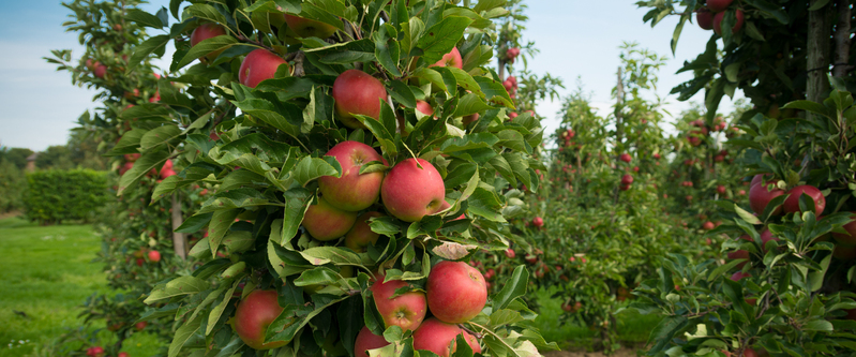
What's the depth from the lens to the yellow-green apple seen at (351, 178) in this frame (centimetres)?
Estimated at 62.9 centimetres.
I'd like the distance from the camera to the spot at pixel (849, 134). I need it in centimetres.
Roughly 88.9 centimetres from the viewpoint.
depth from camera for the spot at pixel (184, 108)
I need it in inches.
Around 29.7 inches.
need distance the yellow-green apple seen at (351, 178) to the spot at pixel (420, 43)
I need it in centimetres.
I get 18.3 centimetres.
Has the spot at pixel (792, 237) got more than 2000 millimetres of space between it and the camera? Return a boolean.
False
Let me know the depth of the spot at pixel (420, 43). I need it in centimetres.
About 64.7 centimetres from the camera.
